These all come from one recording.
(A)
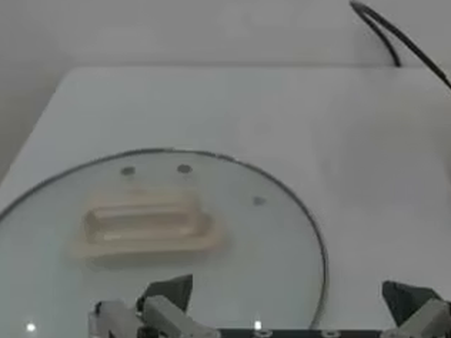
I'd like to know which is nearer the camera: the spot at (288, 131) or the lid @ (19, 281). The lid @ (19, 281).
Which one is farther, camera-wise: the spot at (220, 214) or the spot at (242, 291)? The spot at (220, 214).
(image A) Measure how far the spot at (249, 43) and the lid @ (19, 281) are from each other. 412 millimetres.
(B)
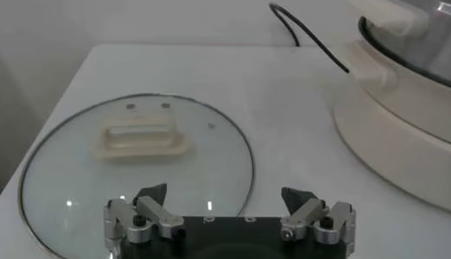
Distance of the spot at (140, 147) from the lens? 333 millimetres.
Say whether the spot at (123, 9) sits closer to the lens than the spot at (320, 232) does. No.
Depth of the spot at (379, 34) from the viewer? 329 millimetres.
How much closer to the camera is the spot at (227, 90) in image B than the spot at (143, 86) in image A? 108 millimetres.
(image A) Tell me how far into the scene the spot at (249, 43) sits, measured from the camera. 630 millimetres.
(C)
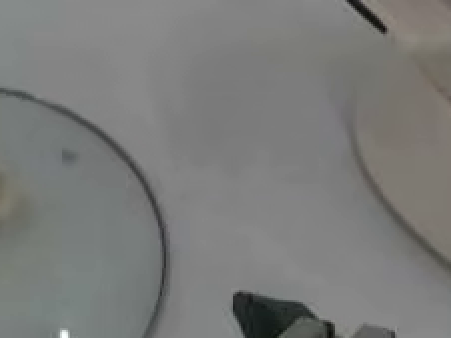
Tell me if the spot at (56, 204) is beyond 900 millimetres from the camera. No.
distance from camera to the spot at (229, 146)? 458 millimetres.
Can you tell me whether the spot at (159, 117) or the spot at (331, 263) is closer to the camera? The spot at (331, 263).
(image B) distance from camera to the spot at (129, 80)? 502 millimetres.
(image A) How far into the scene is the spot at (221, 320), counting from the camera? 335 millimetres.
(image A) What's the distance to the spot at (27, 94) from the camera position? 680 millimetres.
